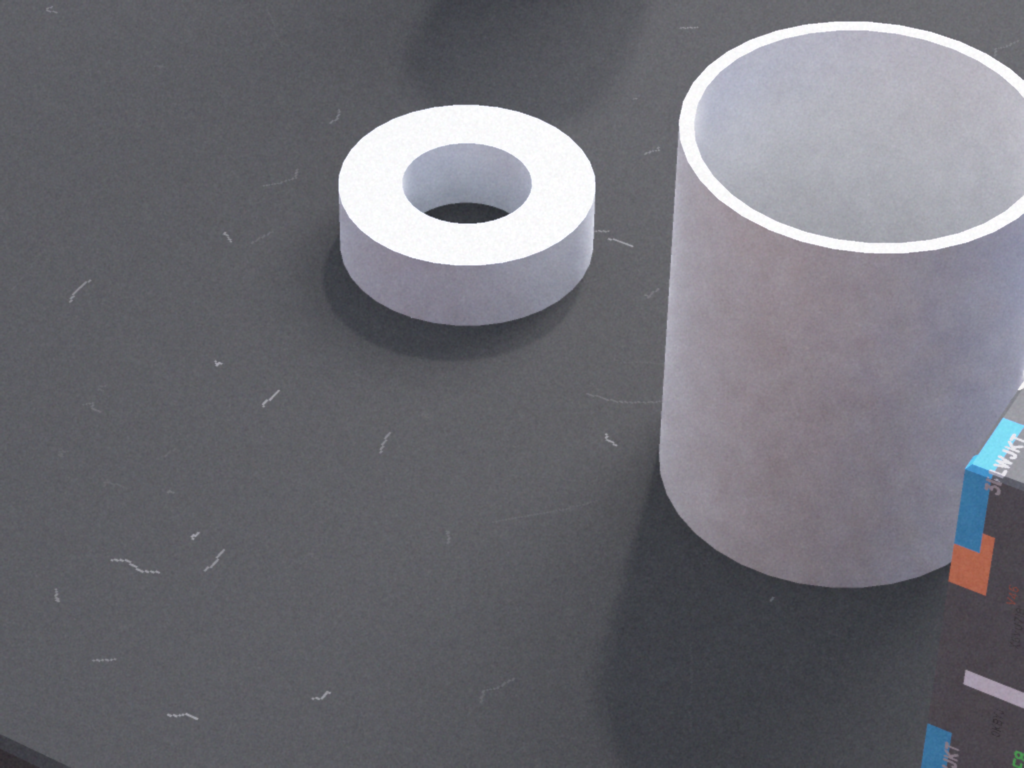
Estimate the distance between the camera and pixel column 359, row 134.
[1] 47.2 cm [2] 84.3 cm
[2] 84.3 cm
Find the distance between pixel column 883, row 158 and the camera.
[1] 153.7 cm [2] 73.8 cm
[2] 73.8 cm
Would pixel column 809, row 104 be more than 140 cm from the camera in this shot?
[1] No [2] Yes
[1] No
What's the range from the camera to pixel column 933, row 199?
[1] 74.0 cm [2] 20.7 cm [3] 39.1 cm [4] 139.9 cm
[1] 74.0 cm
depth of pixel column 858, row 391
[1] 134.1 cm [2] 68.4 cm
[2] 68.4 cm
the depth at pixel column 328, row 319?
[1] 150.3 cm [2] 286.6 cm [3] 78.8 cm
[3] 78.8 cm
Length of the straight line joining pixel column 328, row 319 and pixel column 883, row 158?
[1] 14.2 cm [2] 27.8 cm
[1] 14.2 cm
